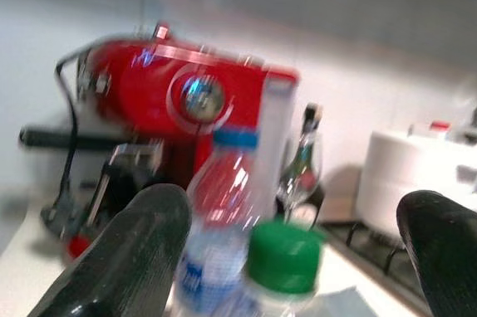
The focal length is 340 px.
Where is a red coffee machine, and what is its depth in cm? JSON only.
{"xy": [170, 90], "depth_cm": 36.4}
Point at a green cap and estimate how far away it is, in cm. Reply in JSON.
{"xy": [283, 257], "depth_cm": 13.9}
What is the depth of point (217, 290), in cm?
20.3
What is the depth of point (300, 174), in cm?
58.9
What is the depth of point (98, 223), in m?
0.39
